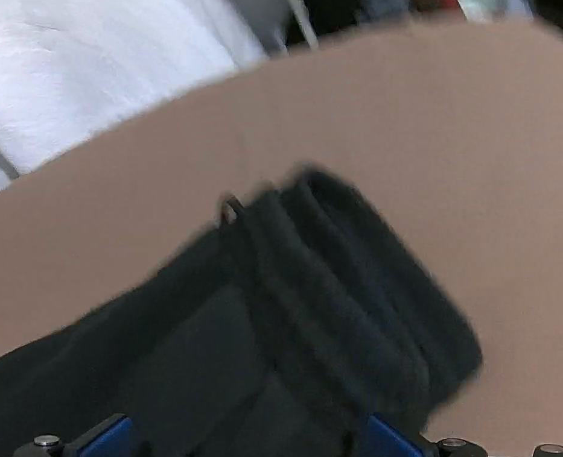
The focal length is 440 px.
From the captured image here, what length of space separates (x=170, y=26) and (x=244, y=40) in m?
0.170

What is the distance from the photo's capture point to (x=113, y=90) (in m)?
0.739

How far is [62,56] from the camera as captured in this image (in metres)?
0.682

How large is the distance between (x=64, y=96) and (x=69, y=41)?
0.103 meters

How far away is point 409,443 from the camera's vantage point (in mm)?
94

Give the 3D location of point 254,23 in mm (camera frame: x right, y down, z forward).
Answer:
(-50, -440, 880)

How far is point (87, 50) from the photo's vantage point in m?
0.690

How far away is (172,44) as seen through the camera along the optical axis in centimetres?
72.6

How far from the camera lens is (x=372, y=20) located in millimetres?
871

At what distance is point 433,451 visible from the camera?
87mm

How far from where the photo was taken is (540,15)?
3.177 ft

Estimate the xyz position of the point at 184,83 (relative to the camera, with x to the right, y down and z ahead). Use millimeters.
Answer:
(-168, -268, 769)

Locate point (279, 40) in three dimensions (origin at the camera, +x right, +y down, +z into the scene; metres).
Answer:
(0.001, -0.416, 0.919)

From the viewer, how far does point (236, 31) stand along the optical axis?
2.663 ft
